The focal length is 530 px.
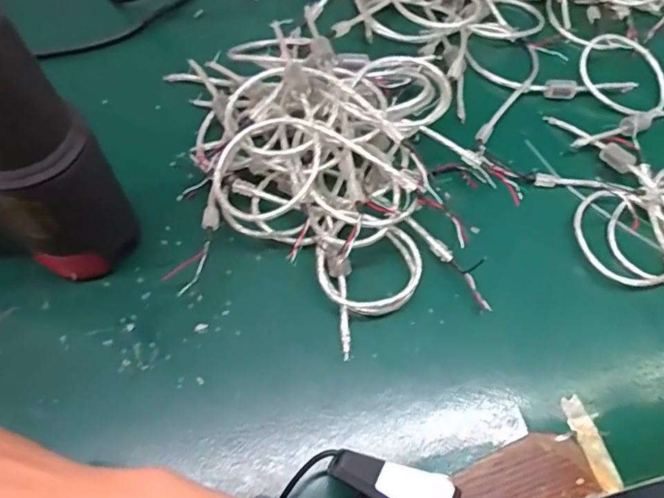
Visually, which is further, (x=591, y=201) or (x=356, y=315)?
(x=591, y=201)

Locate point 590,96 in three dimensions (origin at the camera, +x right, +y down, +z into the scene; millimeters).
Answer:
(242, -141, 487)

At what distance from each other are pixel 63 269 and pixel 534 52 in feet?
1.48

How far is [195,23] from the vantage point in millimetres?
531

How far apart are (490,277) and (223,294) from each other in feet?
0.65

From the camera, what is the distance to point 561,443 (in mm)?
331

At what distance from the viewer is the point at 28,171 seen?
287mm

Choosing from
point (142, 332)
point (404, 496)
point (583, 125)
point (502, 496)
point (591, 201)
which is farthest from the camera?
point (583, 125)

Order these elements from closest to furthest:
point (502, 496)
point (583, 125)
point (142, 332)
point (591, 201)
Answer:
point (502, 496) < point (142, 332) < point (591, 201) < point (583, 125)

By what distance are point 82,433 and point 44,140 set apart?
0.576ft

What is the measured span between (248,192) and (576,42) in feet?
1.18

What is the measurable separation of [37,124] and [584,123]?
0.44 metres

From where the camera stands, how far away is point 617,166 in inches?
17.22

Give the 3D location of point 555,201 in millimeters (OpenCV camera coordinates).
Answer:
(184, -38, 424)

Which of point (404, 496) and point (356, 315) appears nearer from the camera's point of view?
point (404, 496)

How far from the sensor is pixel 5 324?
0.36 metres

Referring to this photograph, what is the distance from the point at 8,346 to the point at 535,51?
506mm

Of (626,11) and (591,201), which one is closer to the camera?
(591,201)

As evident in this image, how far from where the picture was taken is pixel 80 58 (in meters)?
0.47

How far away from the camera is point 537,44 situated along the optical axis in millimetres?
518

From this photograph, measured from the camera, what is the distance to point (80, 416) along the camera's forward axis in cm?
33.3

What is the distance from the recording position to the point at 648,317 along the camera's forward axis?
38.5cm

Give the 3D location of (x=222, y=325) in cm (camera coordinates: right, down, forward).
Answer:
(-7.4, 5.4, 36.6)
